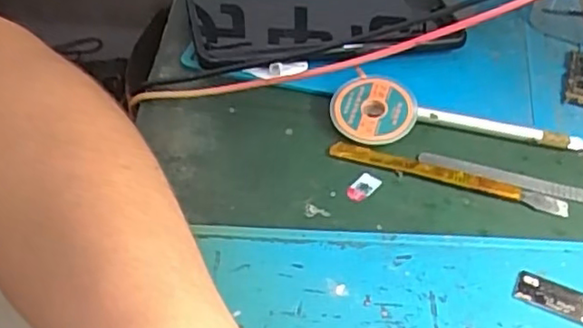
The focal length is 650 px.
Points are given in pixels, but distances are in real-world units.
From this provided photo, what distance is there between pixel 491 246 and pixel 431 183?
0.047 meters

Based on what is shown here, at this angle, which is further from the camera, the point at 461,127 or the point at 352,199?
the point at 461,127

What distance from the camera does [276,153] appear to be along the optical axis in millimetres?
326

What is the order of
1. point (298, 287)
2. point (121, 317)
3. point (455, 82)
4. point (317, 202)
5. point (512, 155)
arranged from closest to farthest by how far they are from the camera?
point (121, 317) → point (298, 287) → point (317, 202) → point (512, 155) → point (455, 82)

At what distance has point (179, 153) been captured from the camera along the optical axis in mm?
324

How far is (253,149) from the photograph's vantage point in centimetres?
32.7

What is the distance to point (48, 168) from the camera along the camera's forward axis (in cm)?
22.8

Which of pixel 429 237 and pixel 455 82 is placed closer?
pixel 429 237

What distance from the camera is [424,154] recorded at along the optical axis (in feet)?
1.080

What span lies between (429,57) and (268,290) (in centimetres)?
20.4

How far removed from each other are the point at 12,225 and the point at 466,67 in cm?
26.9

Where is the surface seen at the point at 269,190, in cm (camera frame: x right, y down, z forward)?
(-1.0, 1.3, 30.6)

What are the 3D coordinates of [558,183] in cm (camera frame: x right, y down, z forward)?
(13.5, 1.0, 31.9)

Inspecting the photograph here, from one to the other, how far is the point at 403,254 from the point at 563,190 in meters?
0.097

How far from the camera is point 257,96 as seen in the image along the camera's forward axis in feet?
1.189

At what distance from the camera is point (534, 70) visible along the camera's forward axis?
1.255 ft

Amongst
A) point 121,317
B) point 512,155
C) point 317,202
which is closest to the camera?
point 121,317

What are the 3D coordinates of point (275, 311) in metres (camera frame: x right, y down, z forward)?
(-0.006, 0.058, 0.254)

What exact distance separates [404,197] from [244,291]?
0.095m

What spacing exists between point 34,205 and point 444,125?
0.213 m

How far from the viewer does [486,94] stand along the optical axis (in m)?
0.369

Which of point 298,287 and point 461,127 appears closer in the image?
point 298,287

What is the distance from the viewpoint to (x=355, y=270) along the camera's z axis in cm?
27.3
